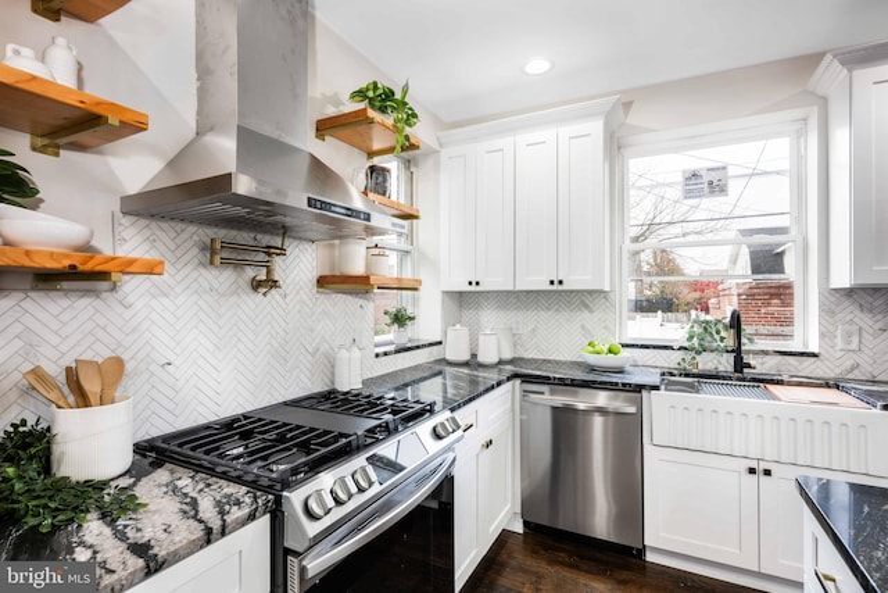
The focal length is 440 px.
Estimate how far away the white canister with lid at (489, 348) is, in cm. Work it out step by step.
Edges: (488, 331), (488, 365)
True size: about 22.8 cm
Size in pixels = 365 - 331 = 34 px
Distance from the camera = focal length * true size / size in pixels = 440 * 22.8 / 34 = 295.1 cm
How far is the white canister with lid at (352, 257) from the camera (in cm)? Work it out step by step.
Edges: (352, 239), (352, 275)
True size: about 17.6 cm
Size in pixels = 275 - 239 = 36 px
Distance from the camera = focal length * true size / size in pixels = 440 * 17.6 / 36 = 215.1 cm
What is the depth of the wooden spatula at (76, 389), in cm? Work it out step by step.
Edges: (66, 366), (83, 408)
True size: about 11.5 cm
Size in pixels = sqrt((83 - 66)^2 + (408 - 366)^2) = 45 px
Distance from the camera = focal length * true size / size in pixels = 440 * 11.5 / 45 = 112.4 cm
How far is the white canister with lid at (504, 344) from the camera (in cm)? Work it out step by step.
Edges: (504, 326), (508, 361)
True size: about 25.1 cm
Size in pixels = sqrt((508 - 504)^2 + (361 - 326)^2) = 35 px
Distance from the camera = focal length * true size / size in pixels = 440 * 25.1 / 35 = 315.5 cm
